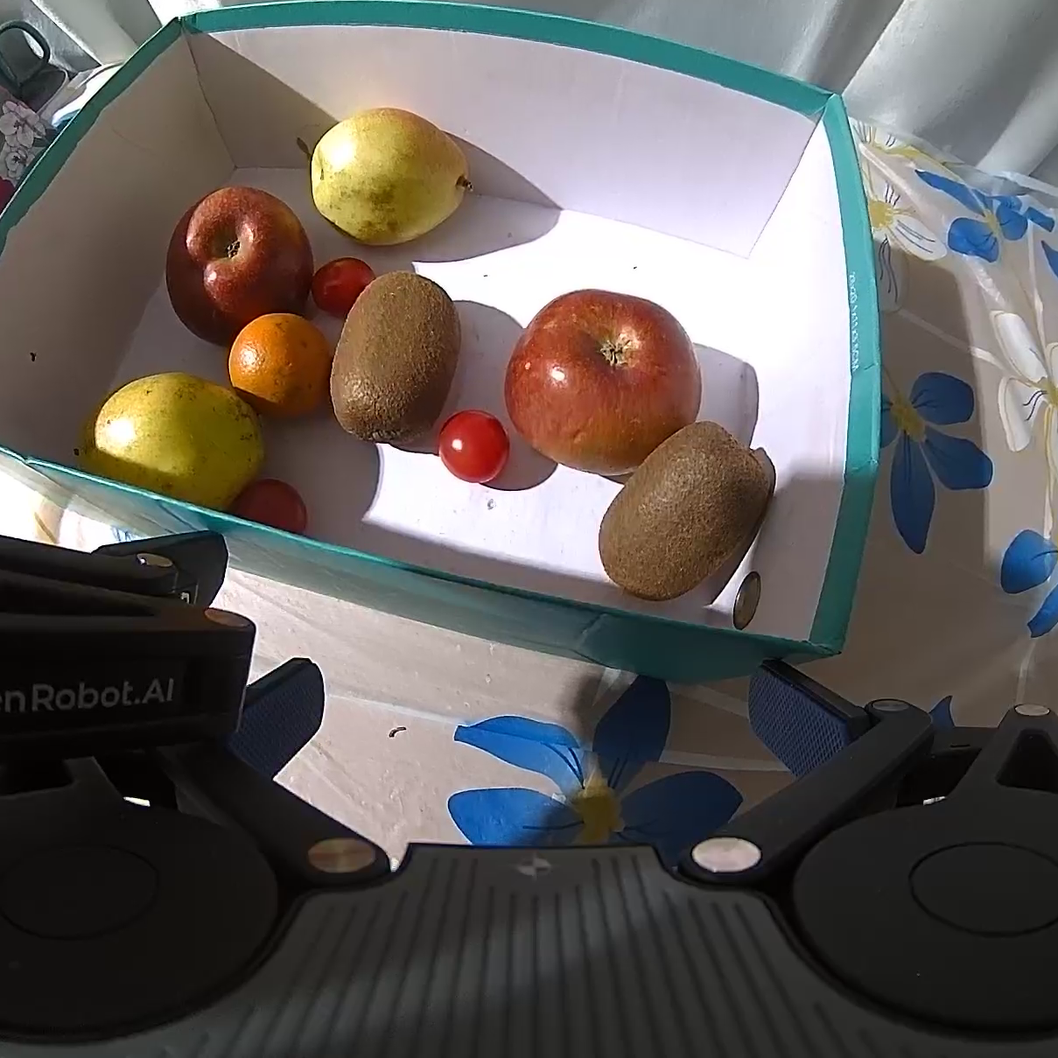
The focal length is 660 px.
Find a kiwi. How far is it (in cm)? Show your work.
Pixel: (683, 511)
Edges: (627, 594), (742, 443)
Apparent span = √((742 - 627)² + (594 - 443)²) = 190 px
Physical span ≈ 6.3 cm
Depth = focal length · physical span / apparent span = 660 · 6.3 / 190 = 21.9 cm
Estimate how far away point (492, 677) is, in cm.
23.0
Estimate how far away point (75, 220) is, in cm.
19.7
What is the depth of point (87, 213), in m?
0.203
